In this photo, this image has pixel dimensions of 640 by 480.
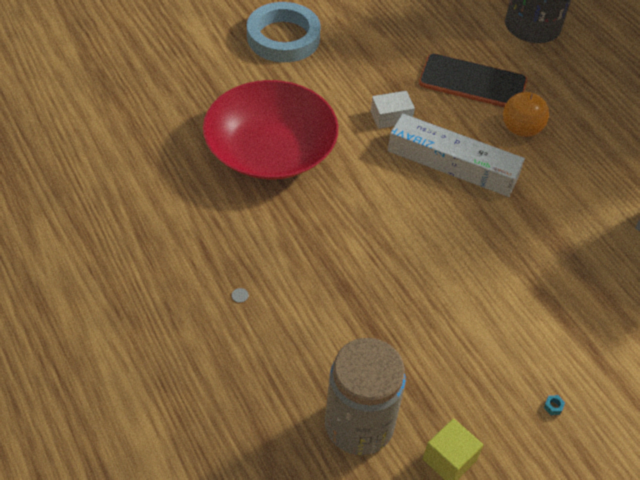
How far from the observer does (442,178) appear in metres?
1.236

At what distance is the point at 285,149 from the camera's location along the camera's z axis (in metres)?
1.250

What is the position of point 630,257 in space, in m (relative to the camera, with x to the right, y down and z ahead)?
(0.390, 0.022, 1.169)

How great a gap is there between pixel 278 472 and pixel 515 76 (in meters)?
0.695

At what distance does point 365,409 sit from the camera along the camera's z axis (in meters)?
0.905

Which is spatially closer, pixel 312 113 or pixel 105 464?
pixel 105 464

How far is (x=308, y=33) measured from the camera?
1367 millimetres

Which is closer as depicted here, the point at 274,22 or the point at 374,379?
the point at 374,379

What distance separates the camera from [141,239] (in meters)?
1.151

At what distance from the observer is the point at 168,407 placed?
1.013 m

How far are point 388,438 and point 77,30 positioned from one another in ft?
2.582

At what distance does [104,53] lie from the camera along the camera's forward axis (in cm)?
135.6

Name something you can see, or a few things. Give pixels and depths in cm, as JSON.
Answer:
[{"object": "cube", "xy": [452, 451], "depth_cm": 95.2}]

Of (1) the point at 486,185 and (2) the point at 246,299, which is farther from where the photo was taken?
(1) the point at 486,185

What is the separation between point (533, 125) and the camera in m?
1.253

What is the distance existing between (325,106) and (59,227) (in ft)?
1.253

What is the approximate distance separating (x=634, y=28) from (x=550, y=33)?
148 mm

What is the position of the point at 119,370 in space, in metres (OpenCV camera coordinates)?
(-0.223, 0.145, 1.038)
